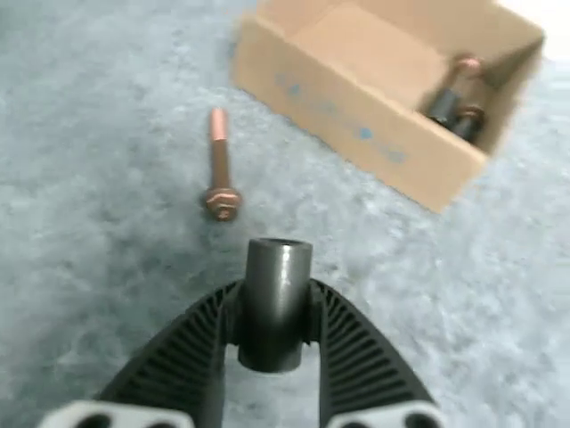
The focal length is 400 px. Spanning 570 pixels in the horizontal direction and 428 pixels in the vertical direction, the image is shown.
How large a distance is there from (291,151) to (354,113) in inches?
1.75

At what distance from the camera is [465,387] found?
0.622 feet

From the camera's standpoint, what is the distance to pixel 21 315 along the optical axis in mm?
166

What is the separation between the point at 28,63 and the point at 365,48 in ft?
0.738

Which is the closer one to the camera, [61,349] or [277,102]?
[61,349]

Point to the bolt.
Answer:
(218, 164)

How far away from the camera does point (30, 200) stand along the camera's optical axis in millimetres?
192

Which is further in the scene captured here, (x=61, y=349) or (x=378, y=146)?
(x=378, y=146)

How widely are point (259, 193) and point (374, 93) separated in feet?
0.264

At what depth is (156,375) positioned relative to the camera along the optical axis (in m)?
0.080

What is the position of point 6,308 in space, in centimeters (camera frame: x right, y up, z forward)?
(-12.0, -3.9, 16.6)

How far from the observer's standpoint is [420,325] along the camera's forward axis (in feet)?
0.661

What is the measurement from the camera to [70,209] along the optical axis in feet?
0.638

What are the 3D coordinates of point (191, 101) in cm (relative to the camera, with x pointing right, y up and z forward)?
(-6.4, 6.9, 24.6)

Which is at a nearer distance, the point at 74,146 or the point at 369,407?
the point at 369,407

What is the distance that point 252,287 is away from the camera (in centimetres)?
11.7

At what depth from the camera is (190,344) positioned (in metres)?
0.092

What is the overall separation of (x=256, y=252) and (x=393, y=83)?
0.724 ft

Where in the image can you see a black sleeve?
(276, 299)
